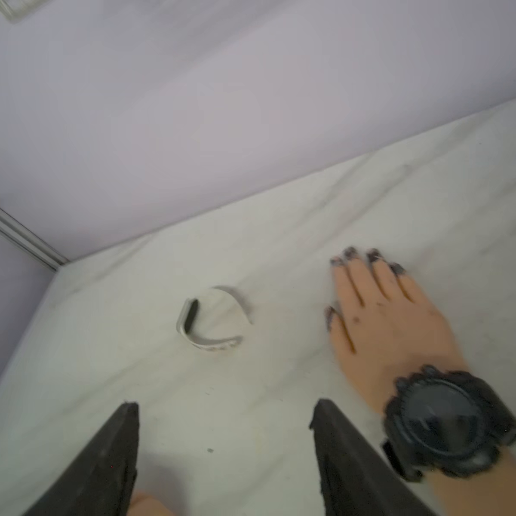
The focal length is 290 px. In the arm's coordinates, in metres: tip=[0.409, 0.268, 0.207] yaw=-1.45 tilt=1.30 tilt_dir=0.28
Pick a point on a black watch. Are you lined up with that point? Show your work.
Black watch: pixel (449, 423)
Going straight down, the gripper lands at: (352, 503)
Error right in the image ≈ 0.073 m
Error up in the image ≈ 0.022 m
Image right, in the arm's axes = (cos(yaw), sin(yaw)) = (cos(-1.45), sin(-1.45)) = (0.121, -0.993)
Image up, in the arm's axes = (-sin(yaw), cos(yaw)) = (0.993, 0.121)
Move = error right * image right + error up * image up = 0.073 * (0.121, -0.993) + 0.022 * (0.993, 0.121) = (0.031, -0.070) m
Goal = tip + move = (0.409, 0.268) + (0.031, -0.070) = (0.440, 0.198) m
Length of the move = sqrt(0.031^2 + (-0.070)^2) = 0.077 m
Lined up (within 0.02 m)? 0.077 >= 0.02, so no
